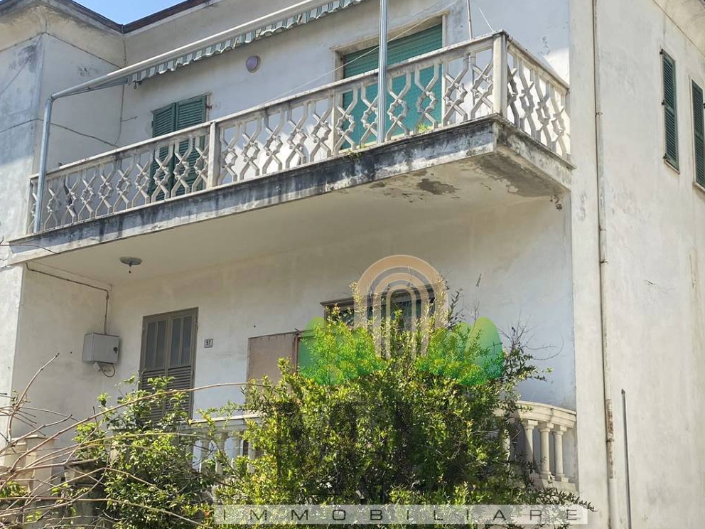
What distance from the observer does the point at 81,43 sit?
14.8 metres

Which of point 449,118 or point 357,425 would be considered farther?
point 449,118

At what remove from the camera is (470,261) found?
1080 cm

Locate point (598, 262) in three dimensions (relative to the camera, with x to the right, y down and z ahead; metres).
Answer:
(2.61, -0.03, 10.41)

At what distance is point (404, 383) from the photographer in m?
8.56

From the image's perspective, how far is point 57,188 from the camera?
1352 cm

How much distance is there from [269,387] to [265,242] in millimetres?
3431

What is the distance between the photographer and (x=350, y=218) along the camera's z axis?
1126 cm

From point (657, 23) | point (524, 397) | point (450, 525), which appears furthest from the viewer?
point (657, 23)

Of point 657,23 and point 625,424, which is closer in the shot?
point 625,424

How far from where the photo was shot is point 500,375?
9306 millimetres

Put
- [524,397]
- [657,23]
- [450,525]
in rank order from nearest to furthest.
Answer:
[450,525] < [524,397] < [657,23]

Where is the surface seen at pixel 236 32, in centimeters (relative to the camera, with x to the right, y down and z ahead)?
(-134, -269, 1193)

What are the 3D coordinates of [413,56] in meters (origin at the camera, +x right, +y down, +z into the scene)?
(0.75, -2.50, 12.15)

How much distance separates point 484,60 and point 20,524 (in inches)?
286

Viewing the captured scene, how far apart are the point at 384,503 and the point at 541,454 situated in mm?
1626

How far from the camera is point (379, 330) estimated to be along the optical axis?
32.4 feet

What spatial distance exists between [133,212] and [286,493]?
4886 mm

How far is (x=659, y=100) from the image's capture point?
12419 millimetres

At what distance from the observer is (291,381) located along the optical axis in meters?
9.02

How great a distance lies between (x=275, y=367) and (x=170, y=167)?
3439mm

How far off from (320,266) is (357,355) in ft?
10.9

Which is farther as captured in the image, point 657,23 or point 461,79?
point 657,23
